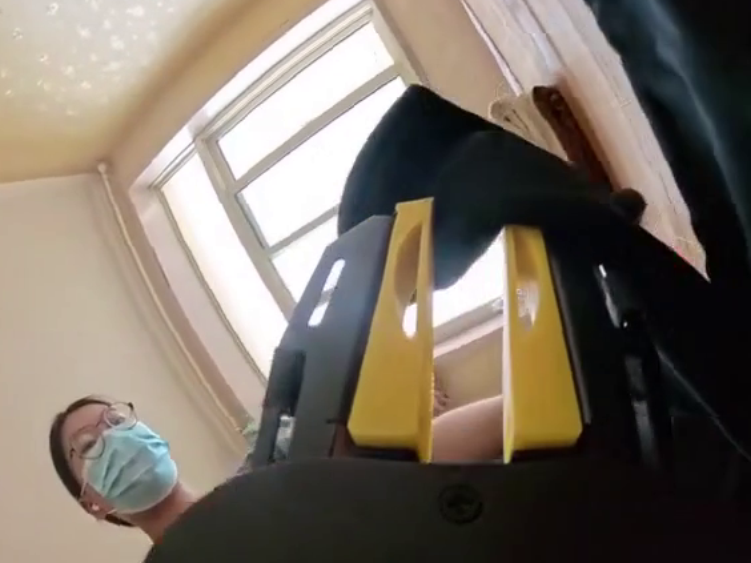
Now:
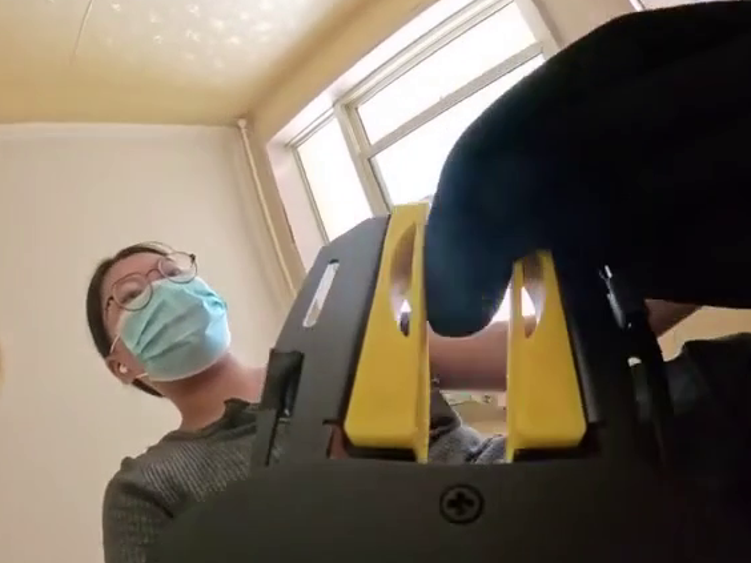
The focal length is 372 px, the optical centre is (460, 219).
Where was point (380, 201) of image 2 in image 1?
[251, 238]
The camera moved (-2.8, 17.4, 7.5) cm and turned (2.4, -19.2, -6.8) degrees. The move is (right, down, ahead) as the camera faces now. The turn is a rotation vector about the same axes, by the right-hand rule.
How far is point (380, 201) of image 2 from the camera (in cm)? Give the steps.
Same point in image 1: (251, 238)
Lens distortion: too large to triangulate
Estimated depth ≈ 207.6 cm
